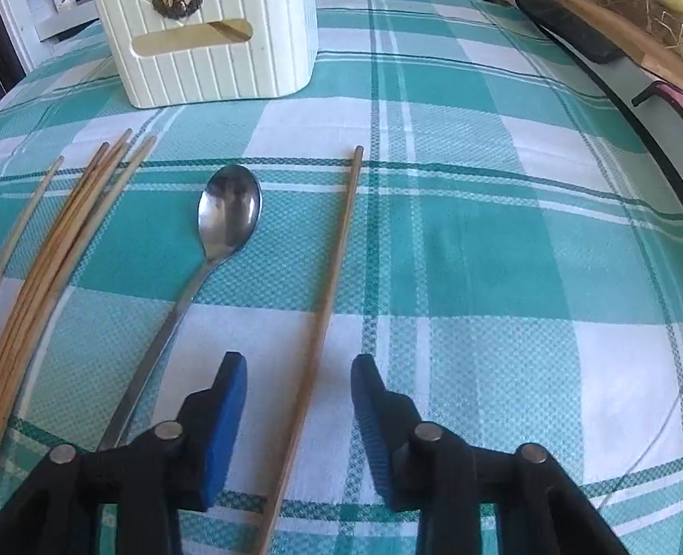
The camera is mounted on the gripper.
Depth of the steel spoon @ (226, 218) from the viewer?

around 156 mm

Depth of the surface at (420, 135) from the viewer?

around 217 mm

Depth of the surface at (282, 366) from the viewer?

around 135 mm

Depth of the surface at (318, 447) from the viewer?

around 119 mm

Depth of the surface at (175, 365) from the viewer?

around 133 mm

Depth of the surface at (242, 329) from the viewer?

around 143 mm

